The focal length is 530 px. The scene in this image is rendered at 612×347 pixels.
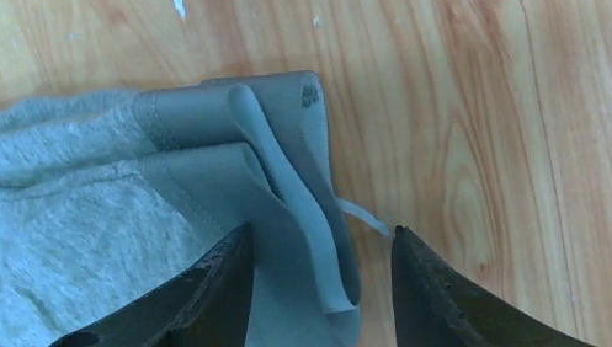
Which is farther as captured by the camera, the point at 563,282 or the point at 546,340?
the point at 563,282

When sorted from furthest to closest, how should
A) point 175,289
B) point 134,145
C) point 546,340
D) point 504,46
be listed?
point 134,145 → point 504,46 → point 175,289 → point 546,340

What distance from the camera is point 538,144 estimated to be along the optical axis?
0.130 m

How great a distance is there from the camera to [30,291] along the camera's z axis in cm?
17.3

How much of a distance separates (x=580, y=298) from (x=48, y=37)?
17.4 centimetres

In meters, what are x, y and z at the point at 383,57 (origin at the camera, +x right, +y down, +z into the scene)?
(0.020, -0.030, 0.135)

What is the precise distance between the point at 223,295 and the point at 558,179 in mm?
87

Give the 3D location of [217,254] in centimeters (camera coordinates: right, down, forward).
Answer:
(-1.9, 1.8, 11.9)

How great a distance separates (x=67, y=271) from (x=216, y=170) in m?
0.066

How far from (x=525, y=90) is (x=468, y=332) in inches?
2.80

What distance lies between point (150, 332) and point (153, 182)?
0.072 metres

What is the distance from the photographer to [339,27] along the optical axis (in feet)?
0.448

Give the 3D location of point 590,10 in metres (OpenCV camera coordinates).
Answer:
(0.064, -0.037, 0.116)

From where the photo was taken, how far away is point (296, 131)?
0.138m

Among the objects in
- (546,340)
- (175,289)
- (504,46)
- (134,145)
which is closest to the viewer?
(546,340)

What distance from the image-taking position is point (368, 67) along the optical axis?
0.137 m

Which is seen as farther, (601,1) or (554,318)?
(554,318)

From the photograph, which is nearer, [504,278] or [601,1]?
[601,1]

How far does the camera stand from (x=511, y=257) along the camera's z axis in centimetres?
14.2

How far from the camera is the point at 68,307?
0.559 ft

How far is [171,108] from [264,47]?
3.0cm

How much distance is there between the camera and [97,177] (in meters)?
0.154

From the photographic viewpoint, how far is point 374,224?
152 millimetres
